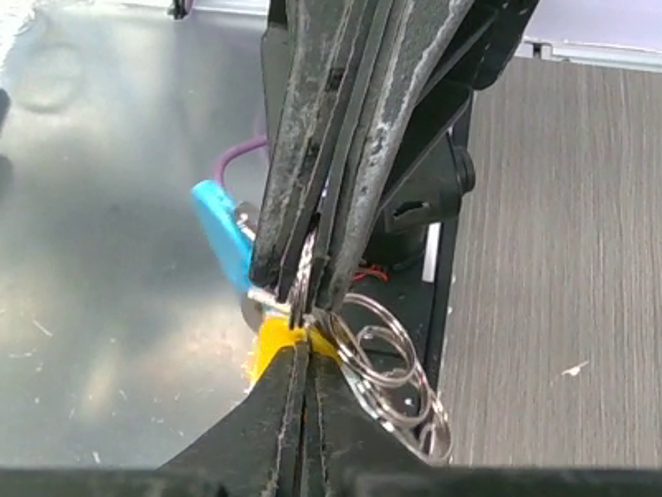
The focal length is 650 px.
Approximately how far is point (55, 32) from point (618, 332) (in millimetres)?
618

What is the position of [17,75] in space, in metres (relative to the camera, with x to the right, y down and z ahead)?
(-0.318, -0.175, 0.656)

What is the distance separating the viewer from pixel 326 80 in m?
0.113

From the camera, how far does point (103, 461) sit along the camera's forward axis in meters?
0.459

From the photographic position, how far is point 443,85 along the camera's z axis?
0.164 meters

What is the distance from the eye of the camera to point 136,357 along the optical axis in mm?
500

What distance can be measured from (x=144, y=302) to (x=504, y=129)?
355 mm

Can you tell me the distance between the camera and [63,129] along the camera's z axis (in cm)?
61.8

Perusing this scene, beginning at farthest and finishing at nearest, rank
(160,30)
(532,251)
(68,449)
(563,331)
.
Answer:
(160,30), (532,251), (563,331), (68,449)

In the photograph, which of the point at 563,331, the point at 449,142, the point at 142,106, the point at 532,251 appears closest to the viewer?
the point at 449,142

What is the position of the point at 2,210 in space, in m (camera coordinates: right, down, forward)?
(-0.295, -0.034, 0.574)

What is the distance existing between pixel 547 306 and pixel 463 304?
0.066 metres

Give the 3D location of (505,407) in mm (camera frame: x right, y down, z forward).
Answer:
(129, 117, 474)

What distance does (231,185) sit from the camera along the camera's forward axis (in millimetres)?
580

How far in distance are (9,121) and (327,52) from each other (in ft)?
1.995

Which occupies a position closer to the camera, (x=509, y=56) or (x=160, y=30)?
(x=509, y=56)

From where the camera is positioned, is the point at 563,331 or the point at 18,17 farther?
the point at 18,17

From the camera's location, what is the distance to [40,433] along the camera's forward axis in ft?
1.547

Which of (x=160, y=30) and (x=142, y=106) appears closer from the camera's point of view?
(x=142, y=106)

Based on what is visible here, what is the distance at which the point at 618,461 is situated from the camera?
0.452 m

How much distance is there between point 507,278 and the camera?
1.727 ft

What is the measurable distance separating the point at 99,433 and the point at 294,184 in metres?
0.420

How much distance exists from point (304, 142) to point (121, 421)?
0.418 meters
